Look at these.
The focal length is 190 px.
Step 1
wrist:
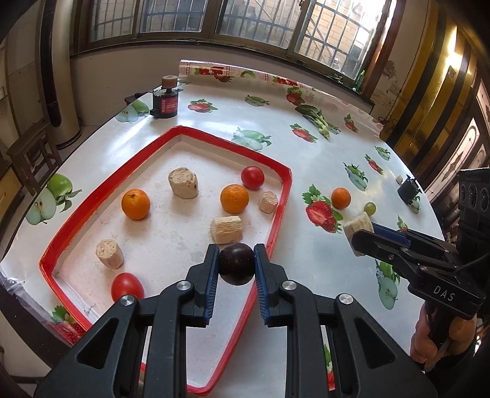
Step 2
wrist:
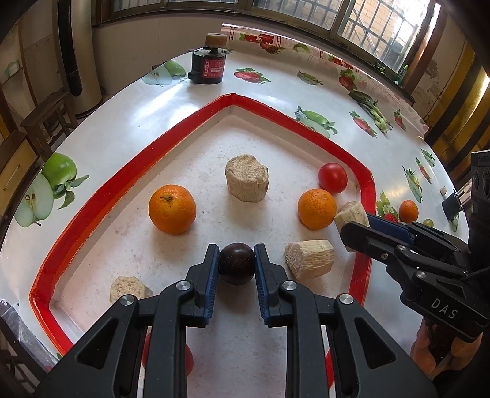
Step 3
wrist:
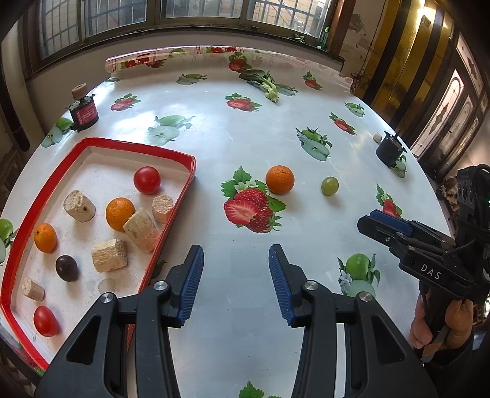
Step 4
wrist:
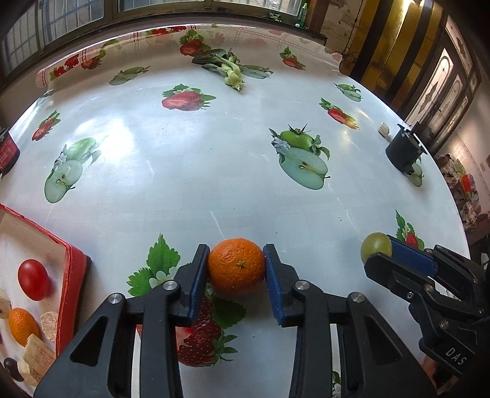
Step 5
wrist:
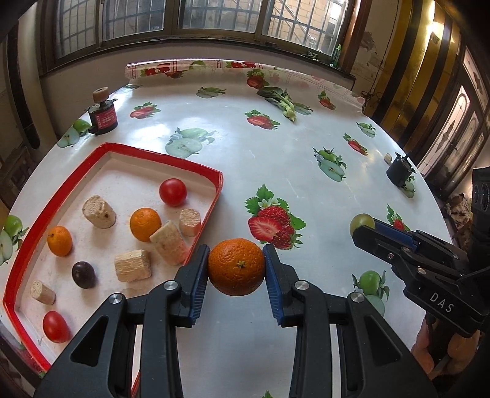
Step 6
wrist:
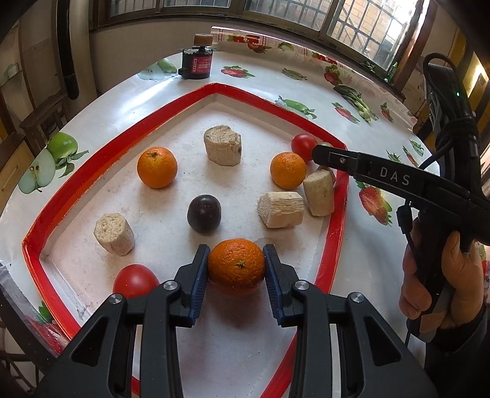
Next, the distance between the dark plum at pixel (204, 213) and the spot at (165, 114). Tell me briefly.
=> It's about 5.2 inches.
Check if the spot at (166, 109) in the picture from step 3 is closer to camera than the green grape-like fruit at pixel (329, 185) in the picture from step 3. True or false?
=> false
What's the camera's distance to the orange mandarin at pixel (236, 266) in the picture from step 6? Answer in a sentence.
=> The camera is 3.9 inches from the orange mandarin at pixel (236, 266) in the picture from step 6.
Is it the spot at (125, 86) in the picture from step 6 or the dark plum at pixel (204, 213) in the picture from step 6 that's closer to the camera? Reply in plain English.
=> the dark plum at pixel (204, 213) in the picture from step 6
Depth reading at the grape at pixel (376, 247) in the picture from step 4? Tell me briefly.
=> The depth is 3.7 inches.
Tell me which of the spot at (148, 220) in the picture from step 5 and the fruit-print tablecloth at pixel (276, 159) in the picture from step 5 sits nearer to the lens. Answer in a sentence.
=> It looks like the spot at (148, 220) in the picture from step 5 is nearer.
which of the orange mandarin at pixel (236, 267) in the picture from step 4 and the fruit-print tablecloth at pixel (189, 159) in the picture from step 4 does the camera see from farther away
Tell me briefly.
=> The fruit-print tablecloth is the farther one.
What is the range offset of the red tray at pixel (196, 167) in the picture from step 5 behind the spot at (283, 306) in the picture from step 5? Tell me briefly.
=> 6.3 inches.
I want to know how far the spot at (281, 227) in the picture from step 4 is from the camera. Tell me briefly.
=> It's 5.8 inches away.
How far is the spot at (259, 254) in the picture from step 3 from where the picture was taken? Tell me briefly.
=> Roughly 7.5 inches.
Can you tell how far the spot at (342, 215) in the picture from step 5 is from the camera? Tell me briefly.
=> Close to 9.9 inches.
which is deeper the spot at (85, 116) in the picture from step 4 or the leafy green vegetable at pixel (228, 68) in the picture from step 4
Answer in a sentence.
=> The leafy green vegetable at pixel (228, 68) in the picture from step 4 is farther.
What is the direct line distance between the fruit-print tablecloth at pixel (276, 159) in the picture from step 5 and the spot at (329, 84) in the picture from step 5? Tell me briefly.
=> It's about 19.8 inches.
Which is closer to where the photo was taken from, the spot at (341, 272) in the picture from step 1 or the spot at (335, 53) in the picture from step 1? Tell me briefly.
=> That's the spot at (341, 272) in the picture from step 1.
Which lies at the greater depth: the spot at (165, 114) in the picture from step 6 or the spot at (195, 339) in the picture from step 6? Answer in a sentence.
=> The spot at (165, 114) in the picture from step 6 is deeper.
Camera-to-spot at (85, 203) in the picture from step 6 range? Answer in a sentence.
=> The camera is 5.1 inches from the spot at (85, 203) in the picture from step 6.
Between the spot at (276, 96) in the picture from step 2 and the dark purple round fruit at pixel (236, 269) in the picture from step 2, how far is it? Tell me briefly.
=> 11.7 inches
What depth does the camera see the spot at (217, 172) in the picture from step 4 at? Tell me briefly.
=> The depth is 6.6 inches.
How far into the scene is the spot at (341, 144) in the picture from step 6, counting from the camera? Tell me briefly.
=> Its depth is about 8.2 inches.
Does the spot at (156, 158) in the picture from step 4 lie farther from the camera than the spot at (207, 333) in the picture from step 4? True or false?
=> true
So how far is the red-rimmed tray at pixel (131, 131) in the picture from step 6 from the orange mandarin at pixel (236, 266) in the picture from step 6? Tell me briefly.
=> Best guess: 6.1 inches.
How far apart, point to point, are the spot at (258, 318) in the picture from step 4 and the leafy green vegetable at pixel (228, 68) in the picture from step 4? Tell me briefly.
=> Straight line: 13.5 inches.
